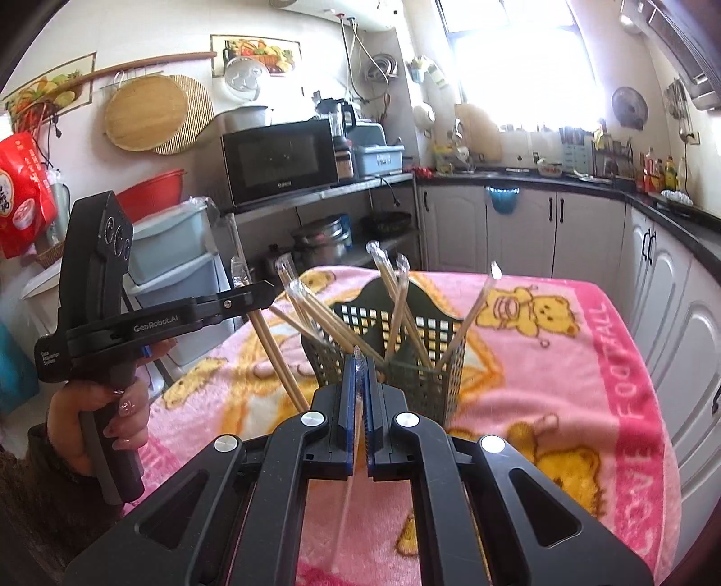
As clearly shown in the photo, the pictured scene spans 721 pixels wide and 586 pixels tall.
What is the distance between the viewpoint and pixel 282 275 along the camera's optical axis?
273mm

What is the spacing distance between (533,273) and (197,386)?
160.2 centimetres

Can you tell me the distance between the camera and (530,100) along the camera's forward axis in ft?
4.26

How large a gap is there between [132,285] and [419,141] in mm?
1878

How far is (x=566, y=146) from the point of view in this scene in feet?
4.04

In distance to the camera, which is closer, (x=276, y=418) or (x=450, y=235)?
(x=276, y=418)

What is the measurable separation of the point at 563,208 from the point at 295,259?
137.1 cm

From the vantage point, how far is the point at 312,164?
88.8 centimetres

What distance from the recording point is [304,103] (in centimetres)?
127.5

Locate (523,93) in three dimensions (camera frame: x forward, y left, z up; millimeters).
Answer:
(1303, -1185, 1451)

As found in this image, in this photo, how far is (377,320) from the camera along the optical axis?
1.102ft

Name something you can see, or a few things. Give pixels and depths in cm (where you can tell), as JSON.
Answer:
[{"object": "worktop", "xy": [563, 361], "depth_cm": 32.5}, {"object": "dark mesh holder", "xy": [406, 342]}]

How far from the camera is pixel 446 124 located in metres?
1.71

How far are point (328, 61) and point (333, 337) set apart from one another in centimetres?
185.5

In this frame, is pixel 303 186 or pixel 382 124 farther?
pixel 382 124

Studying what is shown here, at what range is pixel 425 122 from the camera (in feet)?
5.37

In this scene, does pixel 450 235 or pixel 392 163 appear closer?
pixel 392 163

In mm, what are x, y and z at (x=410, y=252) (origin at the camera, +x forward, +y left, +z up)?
(1777, -345, 288)
